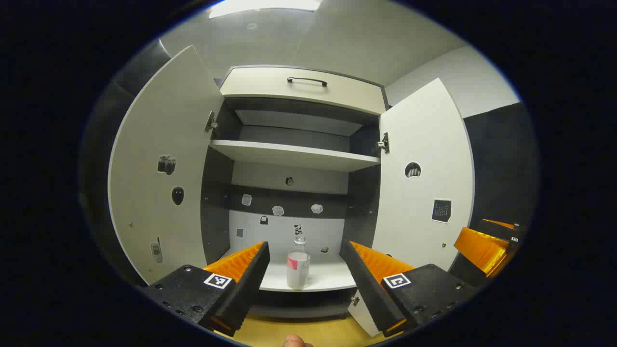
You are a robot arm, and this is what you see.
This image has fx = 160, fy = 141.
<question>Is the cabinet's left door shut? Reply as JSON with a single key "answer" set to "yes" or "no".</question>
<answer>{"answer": "no"}</answer>
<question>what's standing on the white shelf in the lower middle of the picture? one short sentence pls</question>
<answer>It's a clear bottle with a pink and white label.</answer>
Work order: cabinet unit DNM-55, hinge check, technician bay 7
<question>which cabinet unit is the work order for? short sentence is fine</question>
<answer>The work order is for cabinet unit DNM-55.</answer>
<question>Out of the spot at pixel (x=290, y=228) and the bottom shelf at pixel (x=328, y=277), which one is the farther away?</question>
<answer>The spot at pixel (x=290, y=228).</answer>
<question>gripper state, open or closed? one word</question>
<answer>Open</answer>
